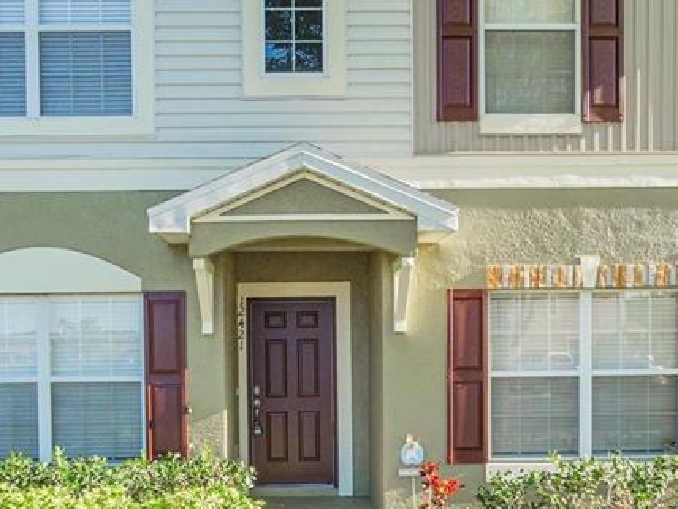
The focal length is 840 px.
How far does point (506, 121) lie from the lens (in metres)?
8.50

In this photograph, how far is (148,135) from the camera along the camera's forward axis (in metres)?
8.17

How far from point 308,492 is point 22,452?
123 inches

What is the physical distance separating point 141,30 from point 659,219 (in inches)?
210

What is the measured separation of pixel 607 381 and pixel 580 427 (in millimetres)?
531

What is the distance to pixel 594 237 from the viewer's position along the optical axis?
332 inches

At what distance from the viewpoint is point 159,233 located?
7.63 m

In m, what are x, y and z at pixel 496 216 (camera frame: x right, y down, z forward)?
(1.51, -0.33, 8.38)

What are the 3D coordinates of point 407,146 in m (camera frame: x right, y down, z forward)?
(0.65, -1.00, 8.40)

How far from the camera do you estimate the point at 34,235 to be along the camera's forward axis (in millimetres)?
7975

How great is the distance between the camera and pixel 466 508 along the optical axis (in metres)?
7.84

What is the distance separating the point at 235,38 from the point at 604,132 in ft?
12.1

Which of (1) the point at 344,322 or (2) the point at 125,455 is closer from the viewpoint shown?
(2) the point at 125,455

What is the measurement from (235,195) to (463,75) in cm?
264

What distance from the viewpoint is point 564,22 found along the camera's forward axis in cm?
868

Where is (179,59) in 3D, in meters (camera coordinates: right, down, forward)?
(-1.55, -1.83, 8.26)

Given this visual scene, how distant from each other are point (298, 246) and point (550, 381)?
2843 mm

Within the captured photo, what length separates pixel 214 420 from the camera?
26.1 feet

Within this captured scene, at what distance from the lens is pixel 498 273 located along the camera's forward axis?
27.1 feet

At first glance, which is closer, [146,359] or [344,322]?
[146,359]
